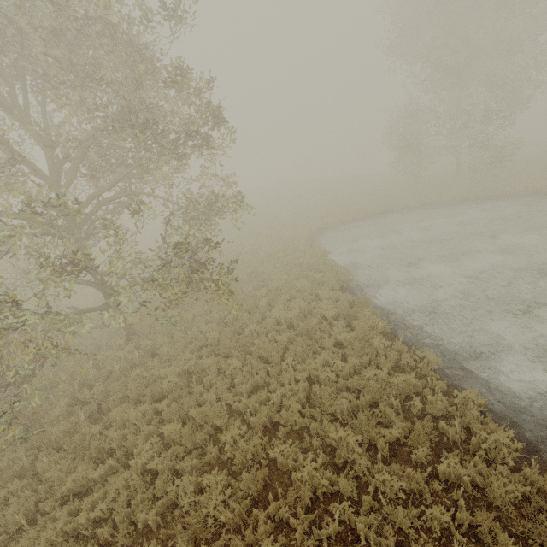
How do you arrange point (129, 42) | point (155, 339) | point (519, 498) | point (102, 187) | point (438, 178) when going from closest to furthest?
point (519, 498) < point (129, 42) < point (102, 187) < point (155, 339) < point (438, 178)

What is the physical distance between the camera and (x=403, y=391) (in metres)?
6.54

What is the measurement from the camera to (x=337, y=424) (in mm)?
6133

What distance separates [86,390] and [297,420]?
7.00 meters

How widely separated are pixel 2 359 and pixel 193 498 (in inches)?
285

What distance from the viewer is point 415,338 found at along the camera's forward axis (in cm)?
874

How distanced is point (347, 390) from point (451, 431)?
7.94 ft

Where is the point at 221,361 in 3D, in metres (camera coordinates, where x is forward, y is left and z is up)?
(9.05, 1.71, -2.93)

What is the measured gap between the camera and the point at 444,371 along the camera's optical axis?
7.36 metres

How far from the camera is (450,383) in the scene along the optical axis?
6.98m

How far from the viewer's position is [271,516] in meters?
5.07

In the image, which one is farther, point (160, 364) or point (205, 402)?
point (160, 364)

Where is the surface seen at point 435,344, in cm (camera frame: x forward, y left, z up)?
(836, -495, -216)

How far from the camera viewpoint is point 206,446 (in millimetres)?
6707

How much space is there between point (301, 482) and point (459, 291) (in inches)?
367

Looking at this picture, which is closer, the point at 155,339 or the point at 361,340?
the point at 361,340

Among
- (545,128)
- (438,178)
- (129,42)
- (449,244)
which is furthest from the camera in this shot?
(545,128)

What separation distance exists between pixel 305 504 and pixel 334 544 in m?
0.71

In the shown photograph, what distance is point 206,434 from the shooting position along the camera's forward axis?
22.6 feet

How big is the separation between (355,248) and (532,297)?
8.58 meters

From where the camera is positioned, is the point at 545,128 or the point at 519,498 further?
the point at 545,128

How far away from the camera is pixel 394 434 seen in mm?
5723

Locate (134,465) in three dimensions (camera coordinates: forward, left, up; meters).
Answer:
(6.45, 3.27, -4.52)
